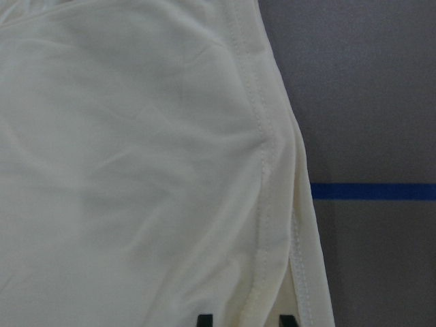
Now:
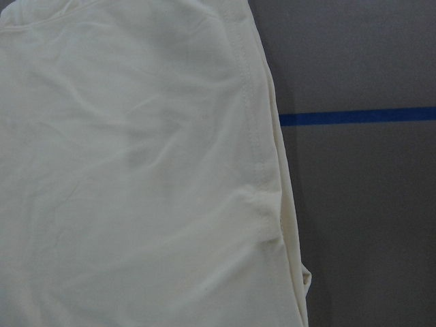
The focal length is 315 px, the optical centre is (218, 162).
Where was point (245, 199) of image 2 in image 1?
[264, 306]
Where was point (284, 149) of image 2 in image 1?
[317, 233]
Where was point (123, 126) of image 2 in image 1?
[84, 190]
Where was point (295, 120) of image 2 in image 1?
[331, 193]
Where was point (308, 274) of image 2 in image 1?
out of view
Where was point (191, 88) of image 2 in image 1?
[185, 141]
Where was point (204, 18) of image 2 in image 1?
[205, 46]
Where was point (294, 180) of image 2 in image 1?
[330, 276]
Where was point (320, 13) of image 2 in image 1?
[361, 51]
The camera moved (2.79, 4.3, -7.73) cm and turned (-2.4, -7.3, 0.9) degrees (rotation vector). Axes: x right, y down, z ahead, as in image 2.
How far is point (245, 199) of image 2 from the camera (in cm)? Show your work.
Match in image 1: (264, 306)
Lens distortion: small
With the camera's turn undone = (264, 306) rotated by (2.4, 7.3, -0.9) degrees = (307, 293)
Shift in y = 293 − 199 = 94 px
Pixels from centre = 293 − 162 = 131 px
Depth = (focal length × move down − pixels from centre × move ahead) / shift = (315 × 4.3 − 131 × (-7.73)) / 94 = (1354.5 − (-1012.63)) / 94 = 2367.13 / 94 = 25.2 cm
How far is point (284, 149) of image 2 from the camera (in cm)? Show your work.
Match in image 1: (317, 233)
Lens distortion: small
With the camera's turn undone = (317, 233) rotated by (2.4, 7.3, -0.9) degrees = (363, 221)
Shift in x = 363 − 284 = 79 px
Pixels from centre = 363 − 218 = 145 px
Depth = (focal length × move right − pixels from centre × move ahead) / shift = (315 × 2.79 − 145 × (-7.73)) / 79 = (878.85 − (-1120.85)) / 79 = 1999.7 / 79 = 25.3 cm
